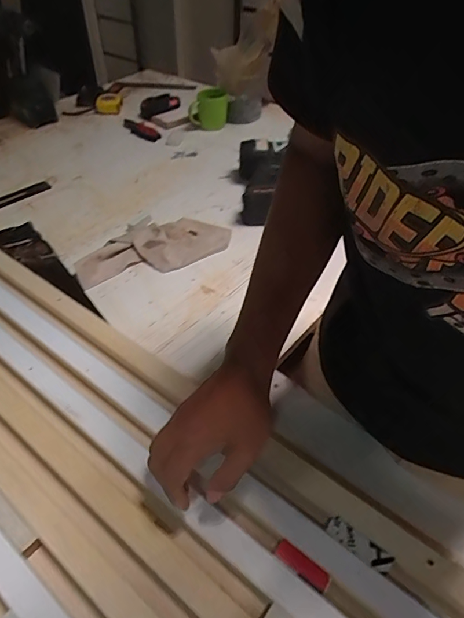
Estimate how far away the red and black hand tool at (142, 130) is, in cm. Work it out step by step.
Opposite edges: (123, 121), (160, 139)
Actual size across the line of sight ≈ 12.0 cm
Apparent size = √((160 - 123)² + (139 - 121)²) = 41 px
Focal length ≈ 420 px
Depth = focal length × actual size / apparent size = 420 × 12.0 / 41 = 122.9 cm
